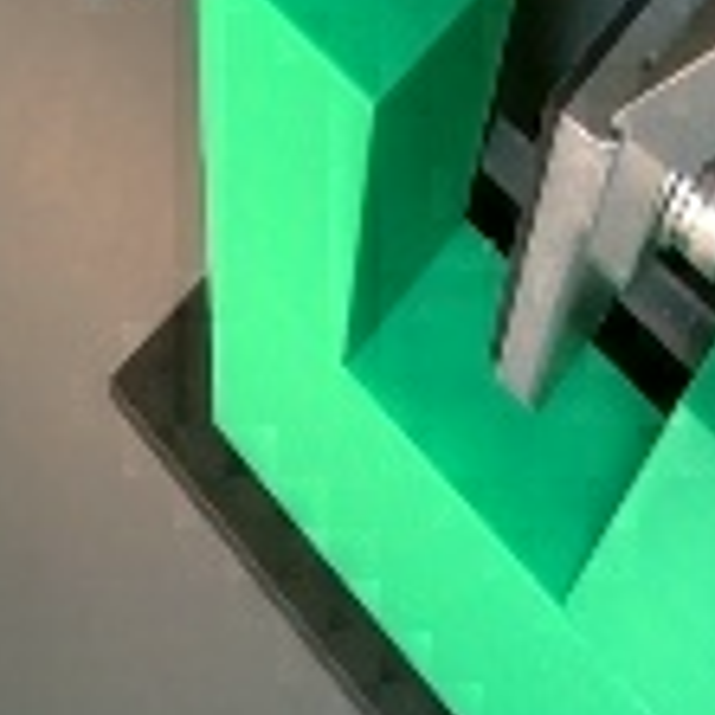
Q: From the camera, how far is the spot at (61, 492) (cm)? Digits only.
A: 27.2
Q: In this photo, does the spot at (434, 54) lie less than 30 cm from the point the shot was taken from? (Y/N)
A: Y
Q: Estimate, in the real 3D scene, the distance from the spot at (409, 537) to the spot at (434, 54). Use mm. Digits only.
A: 66
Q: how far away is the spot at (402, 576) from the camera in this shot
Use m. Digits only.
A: 0.176
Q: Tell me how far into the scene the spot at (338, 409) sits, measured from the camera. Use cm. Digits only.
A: 16.1
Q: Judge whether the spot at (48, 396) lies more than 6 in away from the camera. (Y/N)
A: Y
